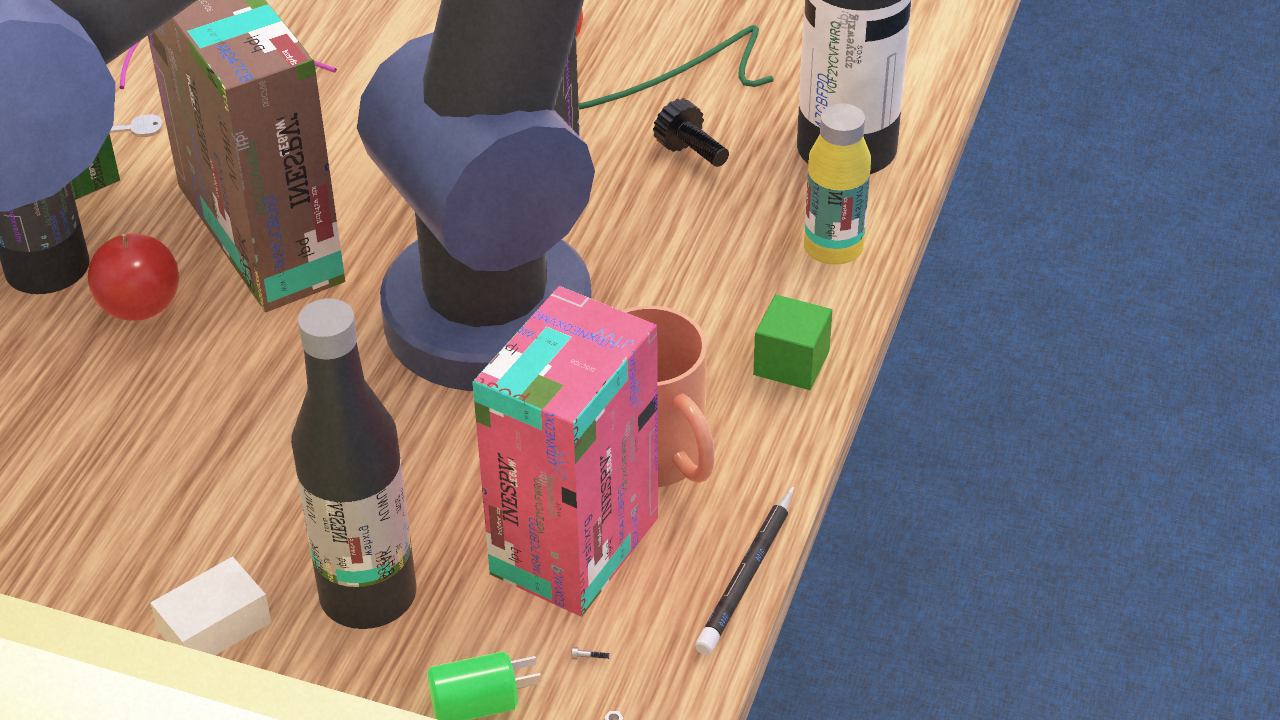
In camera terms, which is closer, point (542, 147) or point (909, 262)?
point (542, 147)

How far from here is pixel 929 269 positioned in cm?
276.4

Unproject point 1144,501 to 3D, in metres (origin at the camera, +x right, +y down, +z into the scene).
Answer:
(0.581, 0.163, 2.478)

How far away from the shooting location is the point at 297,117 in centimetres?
140.7

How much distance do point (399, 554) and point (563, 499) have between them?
11.1cm

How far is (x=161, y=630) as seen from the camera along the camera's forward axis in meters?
1.29

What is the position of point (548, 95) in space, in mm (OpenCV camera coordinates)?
(-57, -164, 1336)

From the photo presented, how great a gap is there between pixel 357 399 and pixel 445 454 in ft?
0.72

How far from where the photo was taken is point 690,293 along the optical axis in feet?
4.96

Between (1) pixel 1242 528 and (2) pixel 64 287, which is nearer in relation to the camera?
(2) pixel 64 287

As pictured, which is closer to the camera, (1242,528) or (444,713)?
(444,713)

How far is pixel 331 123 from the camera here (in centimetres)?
165.0

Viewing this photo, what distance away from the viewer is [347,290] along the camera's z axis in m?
1.52

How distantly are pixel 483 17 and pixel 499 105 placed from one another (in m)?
0.06

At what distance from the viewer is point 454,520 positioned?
1362mm

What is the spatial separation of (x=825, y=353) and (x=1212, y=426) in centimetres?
124.2

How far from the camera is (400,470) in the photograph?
4.075ft

